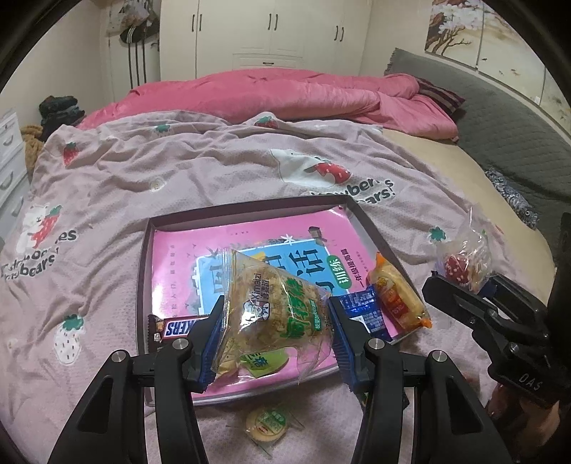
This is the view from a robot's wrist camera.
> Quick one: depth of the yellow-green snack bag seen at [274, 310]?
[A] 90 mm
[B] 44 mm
[A]
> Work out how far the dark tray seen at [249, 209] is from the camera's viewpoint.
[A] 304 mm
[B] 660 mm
[A]
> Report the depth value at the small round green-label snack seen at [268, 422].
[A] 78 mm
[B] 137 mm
[B]
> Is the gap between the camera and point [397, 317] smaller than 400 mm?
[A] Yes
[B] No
[A]
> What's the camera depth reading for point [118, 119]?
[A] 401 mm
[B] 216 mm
[A]
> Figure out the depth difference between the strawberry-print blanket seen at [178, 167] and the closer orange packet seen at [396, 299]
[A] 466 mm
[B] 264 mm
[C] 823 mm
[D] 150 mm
[D]
